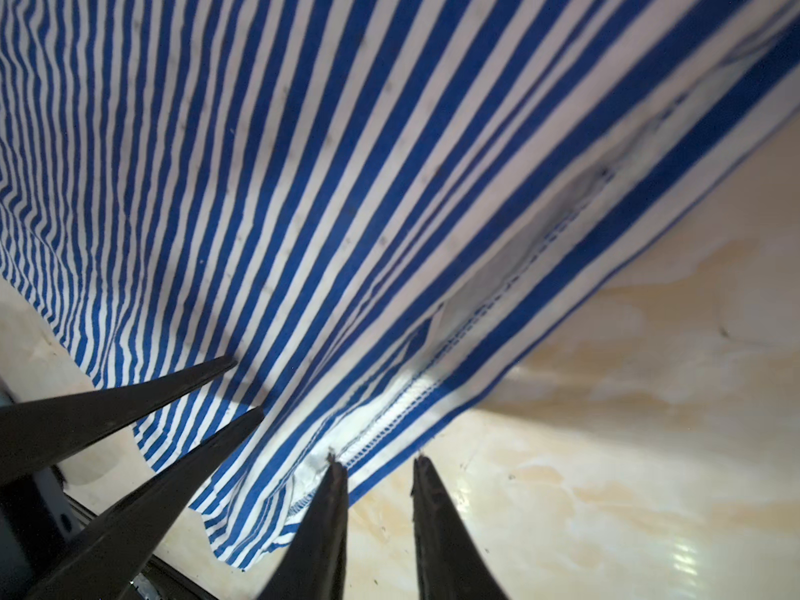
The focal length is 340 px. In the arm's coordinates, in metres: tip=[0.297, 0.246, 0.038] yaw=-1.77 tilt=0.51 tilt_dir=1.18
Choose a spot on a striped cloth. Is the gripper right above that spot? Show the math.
Striped cloth: pixel (347, 190)
Spot straight below the gripper: (419, 424)
Error right in the image ≈ -0.027 m
Error up in the image ≈ 0.071 m
Image right, in the arm's axes = (cos(yaw), sin(yaw)) = (cos(-1.77), sin(-1.77)) = (-0.198, -0.980)
Image up, in the arm's axes = (-sin(yaw), cos(yaw)) = (0.980, -0.198)
Move = error right × image right + error up × image up = -0.027 × (-0.198, -0.980) + 0.071 × (0.980, -0.198) = (0.075, 0.012) m
Target = tip + move = (0.297, 0.246) + (0.075, 0.012) = (0.372, 0.258) m
Length of the move = √(0.075² + 0.012²) = 0.076 m
Lined up (within 0.02 m)? 0.076 ≥ 0.02, so no
